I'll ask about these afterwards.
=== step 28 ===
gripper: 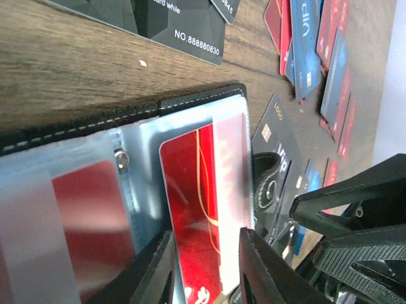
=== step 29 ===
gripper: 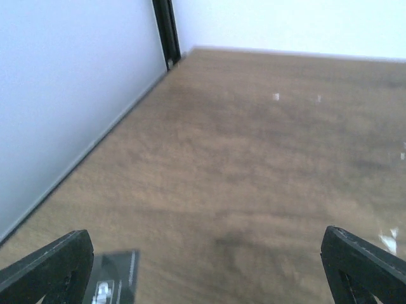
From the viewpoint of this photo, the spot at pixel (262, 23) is 48 centimeters away.
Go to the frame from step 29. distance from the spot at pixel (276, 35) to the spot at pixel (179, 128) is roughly 29 centimeters
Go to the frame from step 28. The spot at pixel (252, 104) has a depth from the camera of 14 centimeters.
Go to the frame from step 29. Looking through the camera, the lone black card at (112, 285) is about 21 centimeters away.
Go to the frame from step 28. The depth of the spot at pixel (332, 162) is 30 centimeters.
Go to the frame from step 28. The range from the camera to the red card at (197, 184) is 10 centimeters.
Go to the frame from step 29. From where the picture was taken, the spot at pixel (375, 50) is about 44 centimeters away.
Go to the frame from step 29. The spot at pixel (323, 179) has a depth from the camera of 27 centimeters.
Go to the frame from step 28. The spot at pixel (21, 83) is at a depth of 6 centimeters.
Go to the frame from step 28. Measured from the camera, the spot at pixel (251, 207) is 13 centimeters away.
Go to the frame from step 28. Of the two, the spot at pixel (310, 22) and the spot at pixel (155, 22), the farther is the spot at pixel (310, 22).
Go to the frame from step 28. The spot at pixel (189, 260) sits 10 centimeters from the camera.
